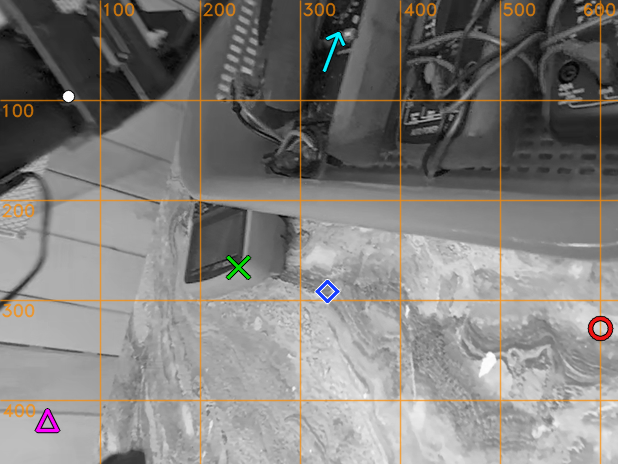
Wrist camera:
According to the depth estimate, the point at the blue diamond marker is 388mm from the camera.
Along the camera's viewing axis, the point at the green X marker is 408mm out.
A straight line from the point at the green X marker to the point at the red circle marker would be 257mm long.
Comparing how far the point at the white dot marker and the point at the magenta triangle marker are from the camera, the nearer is the point at the white dot marker.
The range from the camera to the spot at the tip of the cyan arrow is 327mm.
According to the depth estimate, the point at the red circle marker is 222mm from the camera.
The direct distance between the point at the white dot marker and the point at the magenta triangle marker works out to 537mm.
